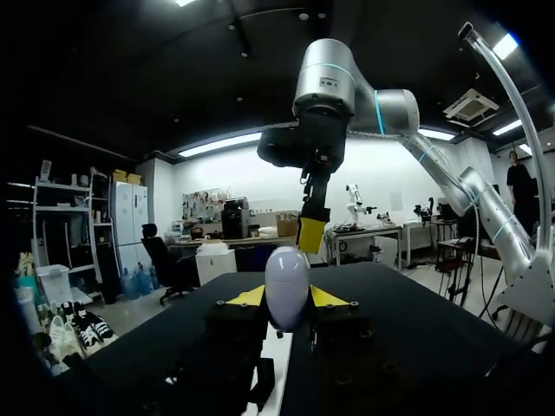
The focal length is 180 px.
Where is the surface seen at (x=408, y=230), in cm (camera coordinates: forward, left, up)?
(245.4, -187.1, -18.5)

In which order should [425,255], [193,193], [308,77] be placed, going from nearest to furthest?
[308,77] < [425,255] < [193,193]

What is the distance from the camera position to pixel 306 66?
21.9cm

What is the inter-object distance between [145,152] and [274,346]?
436.4 cm

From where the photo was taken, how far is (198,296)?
0.480 meters

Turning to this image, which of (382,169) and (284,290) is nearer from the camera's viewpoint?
(284,290)

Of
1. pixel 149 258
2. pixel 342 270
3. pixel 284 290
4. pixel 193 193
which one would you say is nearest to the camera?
pixel 284 290

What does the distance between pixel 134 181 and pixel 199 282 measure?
236.6cm

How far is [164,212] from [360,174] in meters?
3.961

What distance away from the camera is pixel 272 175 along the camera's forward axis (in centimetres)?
327.4

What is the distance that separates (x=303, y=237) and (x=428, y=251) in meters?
3.889

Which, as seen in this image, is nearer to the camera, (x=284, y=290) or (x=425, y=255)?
(x=284, y=290)

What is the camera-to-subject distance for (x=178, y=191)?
3.491 metres

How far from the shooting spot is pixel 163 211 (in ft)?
10.305

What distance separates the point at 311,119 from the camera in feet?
0.689

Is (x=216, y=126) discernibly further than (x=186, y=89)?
Yes

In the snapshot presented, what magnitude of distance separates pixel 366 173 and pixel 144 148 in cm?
467.4

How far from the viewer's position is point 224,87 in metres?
2.307

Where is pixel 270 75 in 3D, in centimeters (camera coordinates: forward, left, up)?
(222.0, 31.6, 223.9)

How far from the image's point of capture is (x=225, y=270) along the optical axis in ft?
7.100

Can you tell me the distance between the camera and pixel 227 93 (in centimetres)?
247.0

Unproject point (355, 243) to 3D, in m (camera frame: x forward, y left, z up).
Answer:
(3.036, -1.146, -0.447)

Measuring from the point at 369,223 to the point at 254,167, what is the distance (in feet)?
7.495
